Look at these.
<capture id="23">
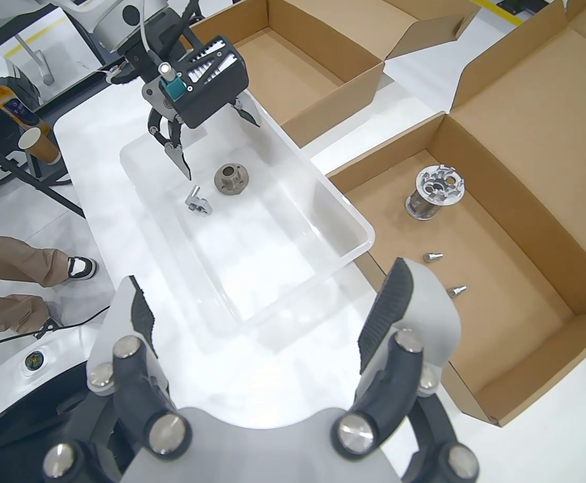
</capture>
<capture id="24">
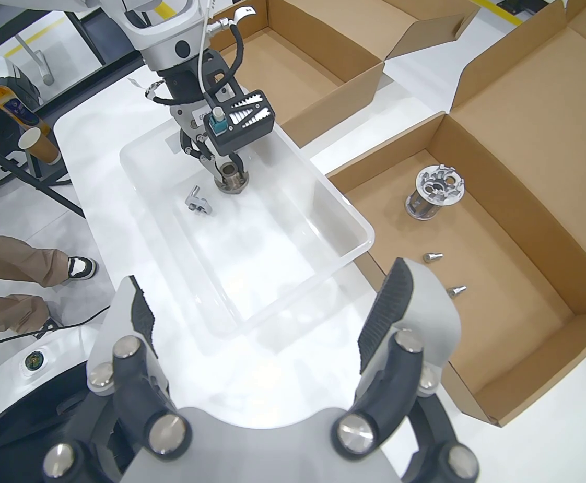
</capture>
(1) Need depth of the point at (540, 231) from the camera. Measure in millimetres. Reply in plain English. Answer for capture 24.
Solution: The z-distance from the camera to the point at (540, 231) is 313 millimeters.
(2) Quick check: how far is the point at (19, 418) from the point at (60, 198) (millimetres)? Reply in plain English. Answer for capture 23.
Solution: The vector from the point at (19, 418) to the point at (60, 198) has a length of 651 millimeters.
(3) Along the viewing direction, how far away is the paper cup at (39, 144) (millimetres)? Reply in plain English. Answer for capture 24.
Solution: The distance from the camera to the paper cup at (39, 144) is 655 millimeters.
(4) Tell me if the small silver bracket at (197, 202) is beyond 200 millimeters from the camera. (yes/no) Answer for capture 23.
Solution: Yes.
